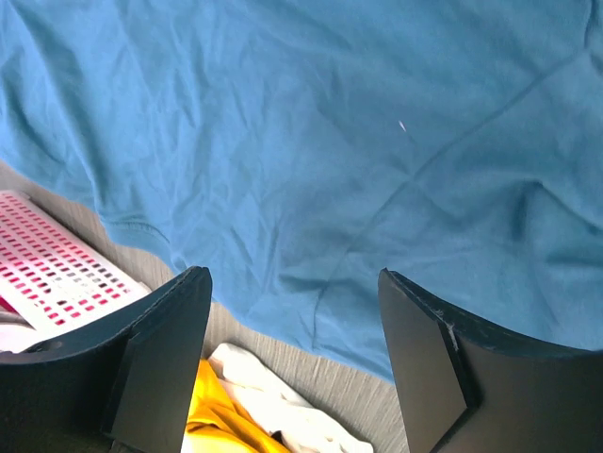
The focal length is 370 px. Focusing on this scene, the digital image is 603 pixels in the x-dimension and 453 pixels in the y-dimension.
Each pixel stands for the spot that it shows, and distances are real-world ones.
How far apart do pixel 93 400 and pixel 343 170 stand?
0.146 m

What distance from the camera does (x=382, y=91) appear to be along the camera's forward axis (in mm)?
157

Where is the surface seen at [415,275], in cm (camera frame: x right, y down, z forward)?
(6.0, 2.5, 19.8)

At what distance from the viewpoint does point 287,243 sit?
23.8 cm

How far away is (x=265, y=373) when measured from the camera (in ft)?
1.114

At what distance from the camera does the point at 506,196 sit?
0.514 feet

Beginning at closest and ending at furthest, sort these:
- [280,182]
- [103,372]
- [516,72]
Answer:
[103,372], [516,72], [280,182]

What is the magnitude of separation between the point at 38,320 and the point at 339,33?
34.1cm

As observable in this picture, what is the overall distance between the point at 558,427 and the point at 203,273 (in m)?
0.111

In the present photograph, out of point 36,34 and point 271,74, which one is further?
point 36,34

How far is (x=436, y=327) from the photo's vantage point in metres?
0.087

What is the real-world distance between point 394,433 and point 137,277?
0.305 meters

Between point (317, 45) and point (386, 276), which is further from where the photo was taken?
point (317, 45)

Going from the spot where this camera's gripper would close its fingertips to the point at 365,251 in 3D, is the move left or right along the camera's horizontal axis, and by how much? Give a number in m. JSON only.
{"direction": "right", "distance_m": 0.037}

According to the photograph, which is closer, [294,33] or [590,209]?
[590,209]

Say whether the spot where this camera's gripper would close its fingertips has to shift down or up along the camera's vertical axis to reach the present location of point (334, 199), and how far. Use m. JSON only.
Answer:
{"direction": "up", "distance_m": 0.034}

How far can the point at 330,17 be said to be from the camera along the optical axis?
15.6 centimetres

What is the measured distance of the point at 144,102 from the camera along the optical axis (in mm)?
261

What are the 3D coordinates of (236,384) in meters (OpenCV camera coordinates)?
(-0.063, 0.148, 0.349)

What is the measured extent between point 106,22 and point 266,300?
21.6 centimetres

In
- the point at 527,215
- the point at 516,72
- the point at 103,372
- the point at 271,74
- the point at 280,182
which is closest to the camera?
the point at 103,372

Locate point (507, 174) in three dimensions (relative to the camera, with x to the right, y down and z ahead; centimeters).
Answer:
(8.5, -2.3, 15.2)

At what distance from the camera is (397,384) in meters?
0.122

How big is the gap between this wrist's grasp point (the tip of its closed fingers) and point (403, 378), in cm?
5.7

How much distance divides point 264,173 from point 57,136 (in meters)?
0.223

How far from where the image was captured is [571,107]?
0.430 ft

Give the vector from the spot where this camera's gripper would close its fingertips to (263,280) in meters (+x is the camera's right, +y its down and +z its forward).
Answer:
(-0.025, 0.019, 0.117)
